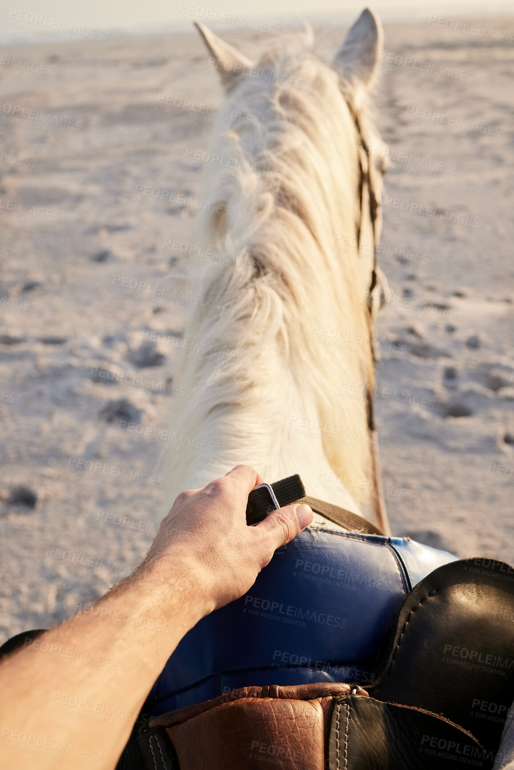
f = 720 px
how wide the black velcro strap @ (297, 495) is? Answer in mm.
23mm.
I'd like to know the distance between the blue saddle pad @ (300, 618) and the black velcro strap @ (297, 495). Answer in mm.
106mm.
